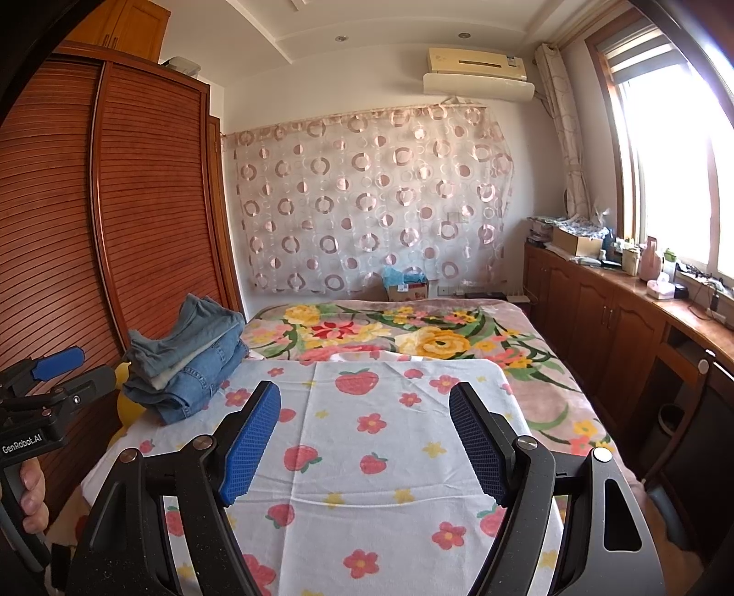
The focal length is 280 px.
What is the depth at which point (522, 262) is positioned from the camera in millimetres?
2079

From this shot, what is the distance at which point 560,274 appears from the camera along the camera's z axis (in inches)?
61.16

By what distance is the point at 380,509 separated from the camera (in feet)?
0.87

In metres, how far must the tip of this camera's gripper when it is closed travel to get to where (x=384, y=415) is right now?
0.31

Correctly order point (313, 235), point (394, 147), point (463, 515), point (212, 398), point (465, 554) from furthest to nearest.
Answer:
point (313, 235)
point (394, 147)
point (212, 398)
point (463, 515)
point (465, 554)

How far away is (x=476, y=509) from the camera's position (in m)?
0.24

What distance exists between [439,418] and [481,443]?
0.34 metres

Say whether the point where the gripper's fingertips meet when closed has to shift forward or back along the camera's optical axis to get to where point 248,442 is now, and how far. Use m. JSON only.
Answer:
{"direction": "back", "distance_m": 0.045}

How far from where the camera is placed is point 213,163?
1235 mm

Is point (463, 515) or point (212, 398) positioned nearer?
point (463, 515)

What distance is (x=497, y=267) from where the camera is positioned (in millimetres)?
2105

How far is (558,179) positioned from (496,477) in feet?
8.56

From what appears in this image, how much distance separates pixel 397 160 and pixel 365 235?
2.100ft

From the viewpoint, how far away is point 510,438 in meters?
0.08

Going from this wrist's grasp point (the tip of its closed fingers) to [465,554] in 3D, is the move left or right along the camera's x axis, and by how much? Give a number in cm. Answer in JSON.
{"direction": "right", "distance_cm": 9.9}

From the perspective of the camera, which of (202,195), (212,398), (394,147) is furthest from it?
(394,147)

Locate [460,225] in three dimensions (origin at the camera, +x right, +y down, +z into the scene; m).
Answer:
(0.740, -0.702, 2.038)

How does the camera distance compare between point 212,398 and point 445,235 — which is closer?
point 212,398

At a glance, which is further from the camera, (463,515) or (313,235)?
(313,235)

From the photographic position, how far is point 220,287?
137.3 cm

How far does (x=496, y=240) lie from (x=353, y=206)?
3.740 ft

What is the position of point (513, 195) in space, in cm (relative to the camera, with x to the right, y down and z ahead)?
(117.6, -95.6, 190.0)

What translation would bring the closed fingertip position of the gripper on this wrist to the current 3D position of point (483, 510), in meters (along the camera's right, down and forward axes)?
(0.130, 0.174, 0.113)

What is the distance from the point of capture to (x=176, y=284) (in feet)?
3.42

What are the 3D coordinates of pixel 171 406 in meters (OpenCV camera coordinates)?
(-0.325, 0.151, 0.392)

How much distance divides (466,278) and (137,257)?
2.14m

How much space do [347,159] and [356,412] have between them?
2030mm
